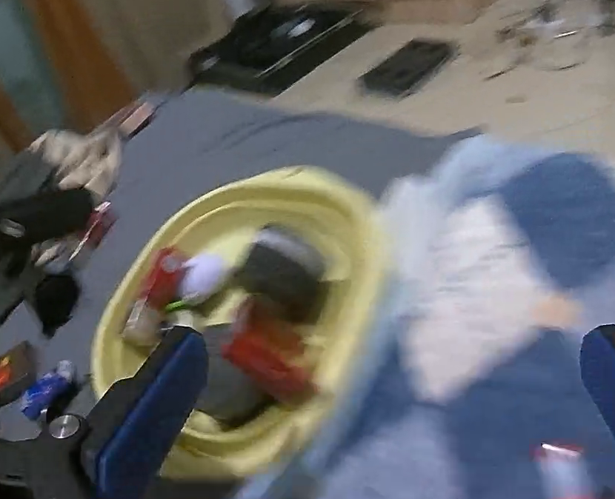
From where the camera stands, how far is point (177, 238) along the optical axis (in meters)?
0.53

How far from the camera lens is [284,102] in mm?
1860

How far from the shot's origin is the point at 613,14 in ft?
4.70

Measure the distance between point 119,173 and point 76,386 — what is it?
440 millimetres

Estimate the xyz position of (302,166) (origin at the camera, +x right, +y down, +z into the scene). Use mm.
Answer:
(-7, -104, 581)

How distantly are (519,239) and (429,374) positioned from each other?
13.7cm

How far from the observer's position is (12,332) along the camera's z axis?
64.5cm

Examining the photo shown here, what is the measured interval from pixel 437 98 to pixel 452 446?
1.41 metres

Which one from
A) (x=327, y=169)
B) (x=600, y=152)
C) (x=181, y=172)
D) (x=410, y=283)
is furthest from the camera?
(x=600, y=152)

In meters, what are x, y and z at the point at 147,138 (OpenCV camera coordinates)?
(-0.321, -0.207, 0.867)

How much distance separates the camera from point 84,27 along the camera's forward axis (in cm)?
143.9

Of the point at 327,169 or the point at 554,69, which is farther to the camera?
the point at 554,69

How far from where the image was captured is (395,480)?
287mm

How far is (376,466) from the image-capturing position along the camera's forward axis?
11.85 inches

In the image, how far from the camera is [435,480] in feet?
0.90

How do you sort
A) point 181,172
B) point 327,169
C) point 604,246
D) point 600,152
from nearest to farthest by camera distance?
point 604,246 → point 327,169 → point 181,172 → point 600,152

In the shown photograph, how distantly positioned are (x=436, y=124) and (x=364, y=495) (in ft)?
4.26

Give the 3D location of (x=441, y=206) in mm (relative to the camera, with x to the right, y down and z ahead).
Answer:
(125, -39, 423)

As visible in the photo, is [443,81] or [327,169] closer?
[327,169]

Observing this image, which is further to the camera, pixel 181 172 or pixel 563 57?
pixel 563 57

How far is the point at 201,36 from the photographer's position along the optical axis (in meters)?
2.00

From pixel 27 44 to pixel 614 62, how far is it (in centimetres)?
219.3

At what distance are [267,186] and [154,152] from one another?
0.41 meters
